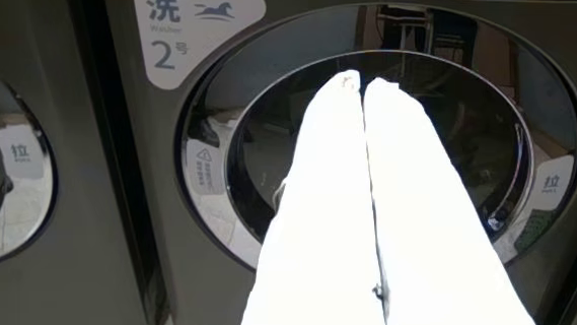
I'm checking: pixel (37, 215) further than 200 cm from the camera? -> No.
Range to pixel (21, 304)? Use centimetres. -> It's roughly 121.4 cm from the lens.
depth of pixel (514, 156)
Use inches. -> Roughly 34.4 in from the viewpoint.
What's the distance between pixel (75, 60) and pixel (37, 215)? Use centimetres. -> That's roughly 30.1 cm.
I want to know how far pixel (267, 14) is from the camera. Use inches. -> 29.0 in.
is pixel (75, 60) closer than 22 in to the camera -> No.
